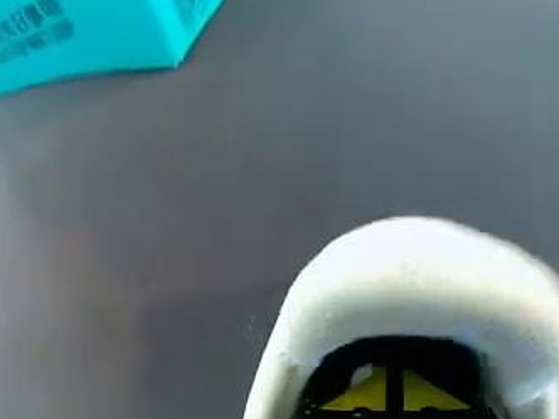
Q: Determine the distance from the spot at (344, 19) to the spot at (527, 142). (in inches) Round it.
A: Estimated: 6 inches.
Q: how far away is the spot at (490, 159) from the camera in this shot
(in inches) Round it.
A: About 6 inches from the camera.
Q: Guess how far the spot at (344, 19) is from the lens. (in inches) Round it.
A: The depth is 9 inches.
Q: Which is further off, the spot at (393, 29) or the spot at (527, 142)?
A: The spot at (393, 29), it's more distant.
Q: Using depth, how far is the spot at (490, 159) from the spot at (381, 66), in inches? Round it.
A: My estimate is 3 inches.
